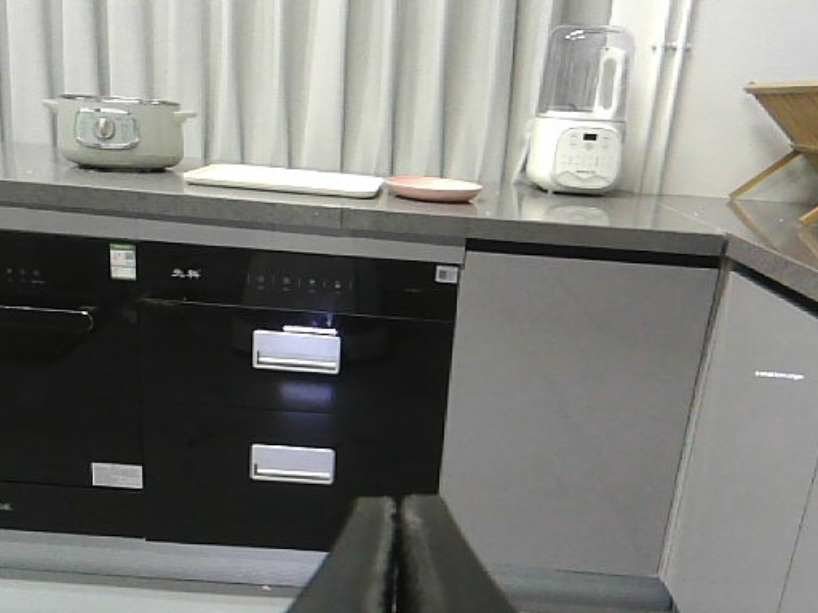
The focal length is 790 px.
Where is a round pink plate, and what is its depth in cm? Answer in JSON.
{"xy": [433, 190], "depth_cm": 151.8}
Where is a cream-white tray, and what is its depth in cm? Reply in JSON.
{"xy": [281, 179], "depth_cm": 163.8}
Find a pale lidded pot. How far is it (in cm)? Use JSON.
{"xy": [119, 131], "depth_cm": 155.2}
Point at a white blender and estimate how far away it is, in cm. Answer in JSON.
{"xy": [580, 109], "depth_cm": 182.7}
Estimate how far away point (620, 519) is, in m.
1.612
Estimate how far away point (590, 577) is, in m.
1.666
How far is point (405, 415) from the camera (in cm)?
154.3
